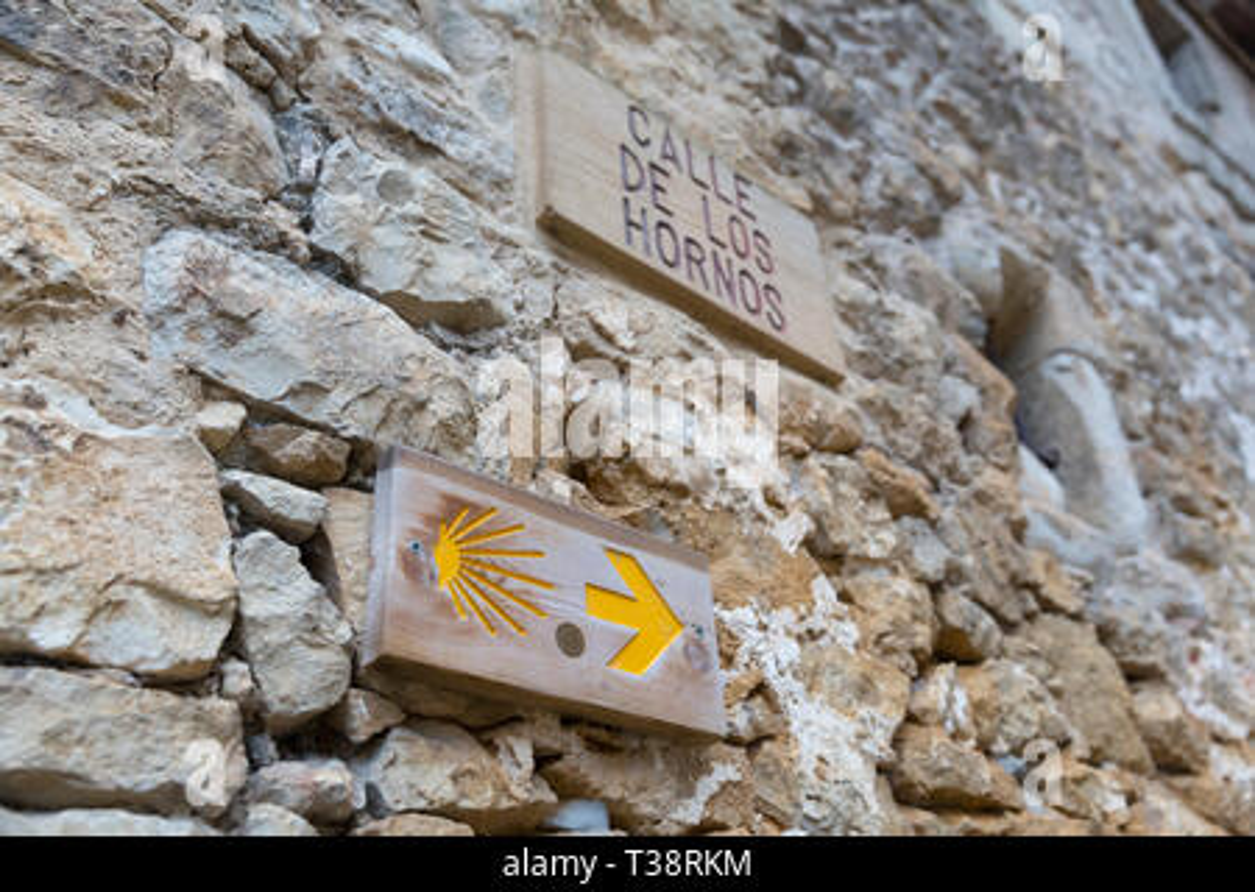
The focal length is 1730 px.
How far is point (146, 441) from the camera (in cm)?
137.5
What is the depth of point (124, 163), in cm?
149.6
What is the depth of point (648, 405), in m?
1.838
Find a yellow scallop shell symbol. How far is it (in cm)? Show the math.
Position in the image: (483, 570)
Edge pixels: (453, 522), (525, 634)
Span in the image = sqrt((525 - 453)^2 + (634 - 522)^2) = 133 px
Physical span ≈ 11.4 cm
Depth = focal length * physical span / span in the image = 1730 * 11.4 / 133 = 148.3 cm
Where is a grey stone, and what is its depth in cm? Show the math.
Position in the image: (302, 344)
Edge pixels: (146, 271), (472, 425)
Span in the image = sqrt((472 - 146)^2 + (425 - 271)^2) = 361 px
Physical span ≈ 31.6 cm
Depth = focal length * physical span / span in the image = 1730 * 31.6 / 361 = 151.4 cm
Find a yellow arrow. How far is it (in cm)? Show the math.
Position in the image: (634, 614)
Edge pixels: (609, 550), (651, 664)
Span in the image = sqrt((651 - 609)^2 + (664 - 550)^2) = 121 px
Physical span ≈ 11.4 cm
Depth = focal length * physical span / span in the image = 1730 * 11.4 / 121 = 163.0 cm
